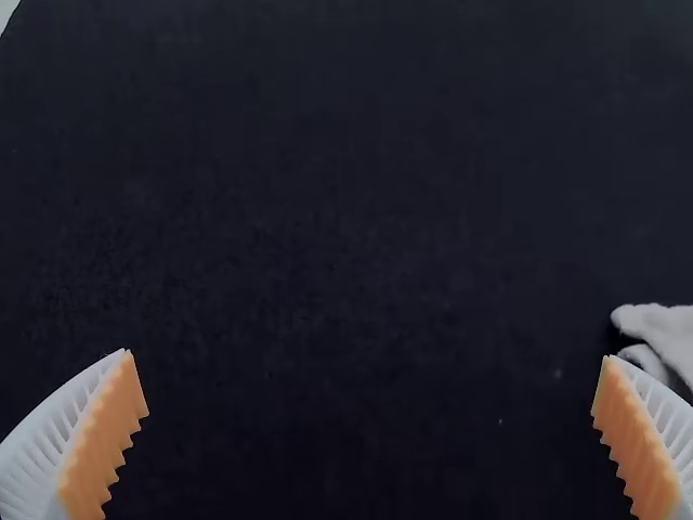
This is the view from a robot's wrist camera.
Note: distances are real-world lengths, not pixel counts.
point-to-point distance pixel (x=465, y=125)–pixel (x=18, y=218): 24 centimetres
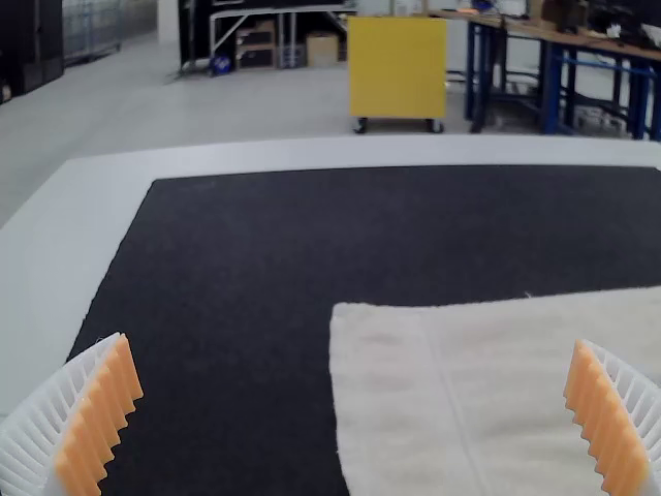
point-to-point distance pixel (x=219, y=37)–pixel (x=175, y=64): 97 centimetres
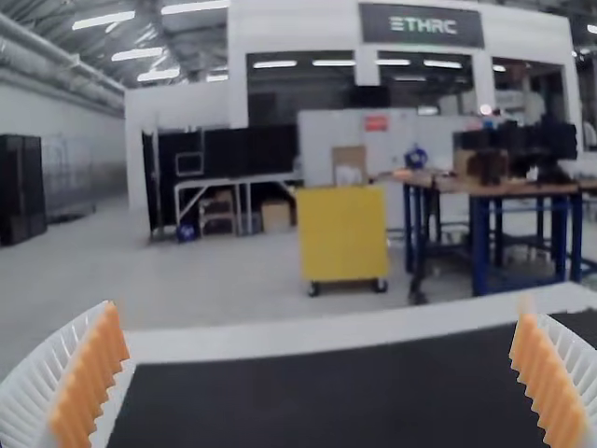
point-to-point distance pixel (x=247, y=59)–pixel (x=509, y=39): 395 centimetres
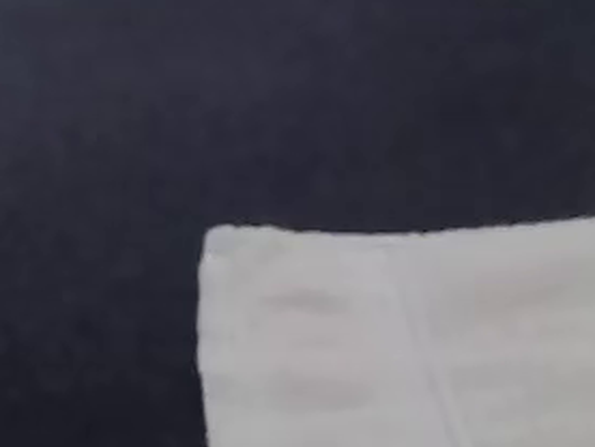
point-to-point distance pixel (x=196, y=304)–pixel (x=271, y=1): 34 centimetres
